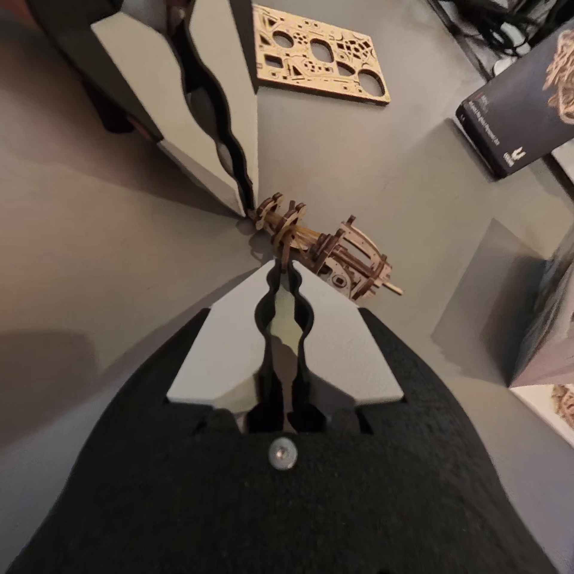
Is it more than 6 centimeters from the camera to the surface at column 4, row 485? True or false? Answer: True
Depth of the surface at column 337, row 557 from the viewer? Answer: Around 3.8 centimeters
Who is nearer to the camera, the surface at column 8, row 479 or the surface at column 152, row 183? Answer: The surface at column 8, row 479
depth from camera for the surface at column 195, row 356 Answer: Around 7.5 centimeters
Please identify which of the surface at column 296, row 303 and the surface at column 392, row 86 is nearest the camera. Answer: The surface at column 296, row 303
